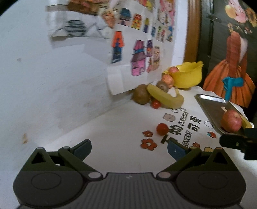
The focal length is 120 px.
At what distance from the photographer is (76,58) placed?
17.8 cm

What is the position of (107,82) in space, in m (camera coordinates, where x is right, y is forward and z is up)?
(-0.051, 0.265, 0.067)

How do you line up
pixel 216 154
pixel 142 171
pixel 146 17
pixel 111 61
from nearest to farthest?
pixel 216 154
pixel 142 171
pixel 111 61
pixel 146 17

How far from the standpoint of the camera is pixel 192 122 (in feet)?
0.96

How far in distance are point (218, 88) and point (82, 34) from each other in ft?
3.46

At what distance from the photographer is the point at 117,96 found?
31.5 cm

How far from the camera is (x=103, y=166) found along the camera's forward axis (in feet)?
0.53

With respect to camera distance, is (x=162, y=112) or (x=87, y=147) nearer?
(x=87, y=147)

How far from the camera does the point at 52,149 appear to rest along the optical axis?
0.17 metres

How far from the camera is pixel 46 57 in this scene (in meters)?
0.13

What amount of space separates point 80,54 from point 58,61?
0.05m

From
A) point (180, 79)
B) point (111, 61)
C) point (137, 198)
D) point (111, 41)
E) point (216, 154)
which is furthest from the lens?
point (180, 79)

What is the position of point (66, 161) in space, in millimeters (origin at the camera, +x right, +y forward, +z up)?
(-46, 74, -37)

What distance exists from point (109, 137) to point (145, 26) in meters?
0.33

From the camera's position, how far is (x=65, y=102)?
0.633 ft

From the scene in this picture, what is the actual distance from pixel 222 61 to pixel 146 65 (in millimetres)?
801

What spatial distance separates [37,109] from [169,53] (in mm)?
645

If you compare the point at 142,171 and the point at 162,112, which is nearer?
the point at 142,171

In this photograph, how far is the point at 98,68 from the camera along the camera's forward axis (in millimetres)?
229

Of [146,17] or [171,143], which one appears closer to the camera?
[171,143]

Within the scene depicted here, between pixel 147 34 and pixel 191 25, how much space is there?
0.47 m

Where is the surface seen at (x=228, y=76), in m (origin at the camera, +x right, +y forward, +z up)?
(0.835, 0.711, 0.298)

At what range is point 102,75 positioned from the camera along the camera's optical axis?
0.25 metres
